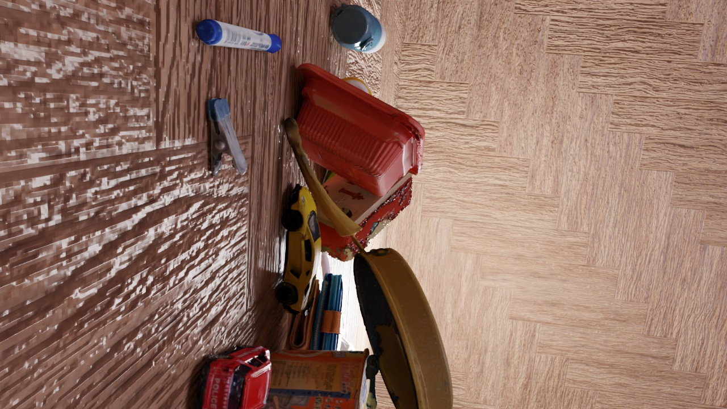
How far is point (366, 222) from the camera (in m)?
0.676
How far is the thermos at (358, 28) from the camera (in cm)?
83.4
